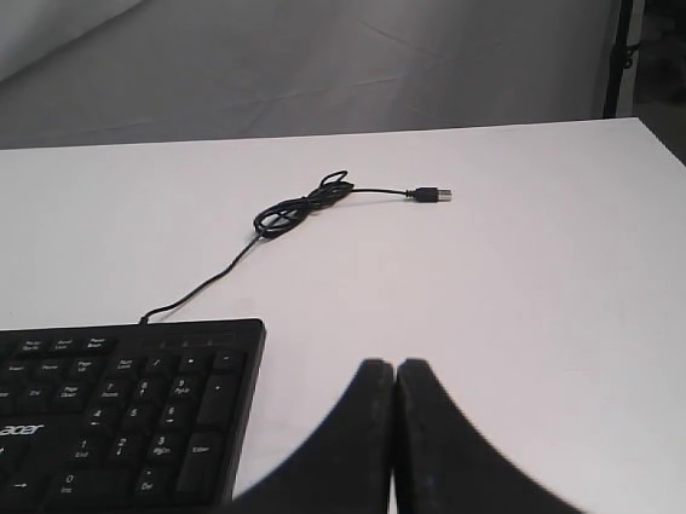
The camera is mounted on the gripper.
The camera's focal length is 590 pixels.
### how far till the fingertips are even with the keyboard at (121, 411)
169 mm

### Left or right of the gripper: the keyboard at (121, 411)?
left

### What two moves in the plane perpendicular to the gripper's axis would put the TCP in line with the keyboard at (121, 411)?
left by 138 mm, down by 107 mm

